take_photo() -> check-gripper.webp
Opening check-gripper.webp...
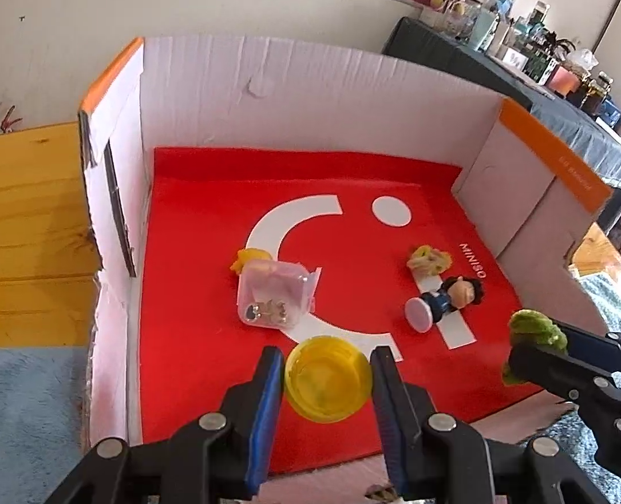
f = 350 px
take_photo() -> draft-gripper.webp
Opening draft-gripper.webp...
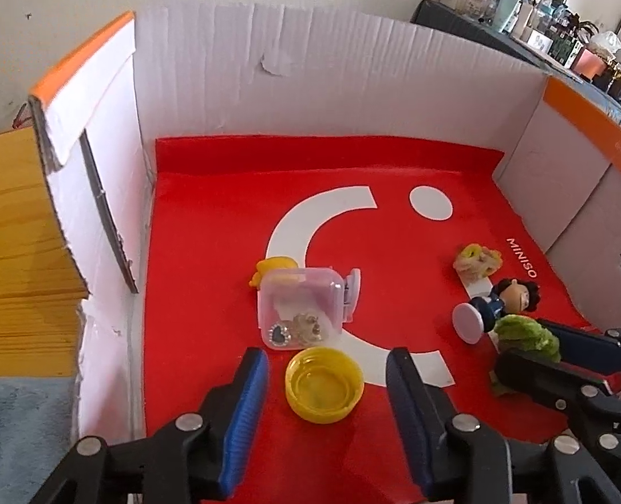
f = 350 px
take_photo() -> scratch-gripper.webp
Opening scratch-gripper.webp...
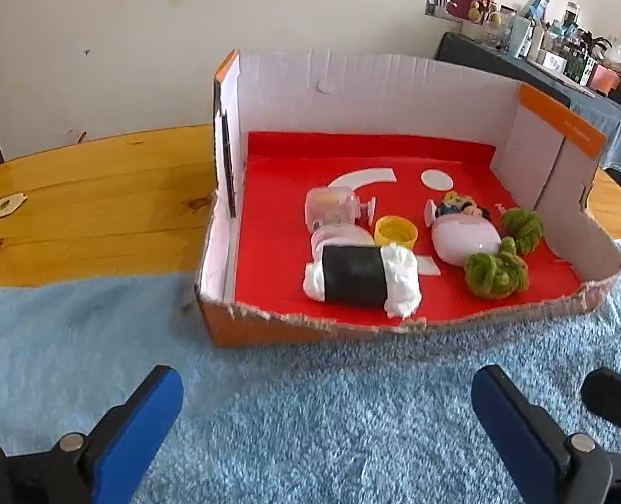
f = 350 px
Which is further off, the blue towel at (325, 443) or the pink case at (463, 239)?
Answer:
the pink case
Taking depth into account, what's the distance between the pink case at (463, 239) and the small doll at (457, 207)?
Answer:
5.0 cm
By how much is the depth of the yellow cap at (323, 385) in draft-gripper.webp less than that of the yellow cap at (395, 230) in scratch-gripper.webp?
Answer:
11.4 cm
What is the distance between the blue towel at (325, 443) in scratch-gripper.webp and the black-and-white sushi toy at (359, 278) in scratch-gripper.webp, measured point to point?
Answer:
8.9 cm
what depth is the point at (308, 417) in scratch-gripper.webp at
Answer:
16.0 cm
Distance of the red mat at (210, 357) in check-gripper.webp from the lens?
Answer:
16.3 cm
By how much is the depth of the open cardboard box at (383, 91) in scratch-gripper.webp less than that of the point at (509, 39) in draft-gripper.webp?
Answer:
52.0 cm
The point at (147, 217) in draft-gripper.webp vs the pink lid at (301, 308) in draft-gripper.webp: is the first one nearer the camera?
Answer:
no
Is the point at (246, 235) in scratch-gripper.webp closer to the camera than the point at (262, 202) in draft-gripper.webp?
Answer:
no
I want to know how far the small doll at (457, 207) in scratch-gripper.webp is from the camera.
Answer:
26.4 cm
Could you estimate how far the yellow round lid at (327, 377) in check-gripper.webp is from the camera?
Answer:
11.7 cm
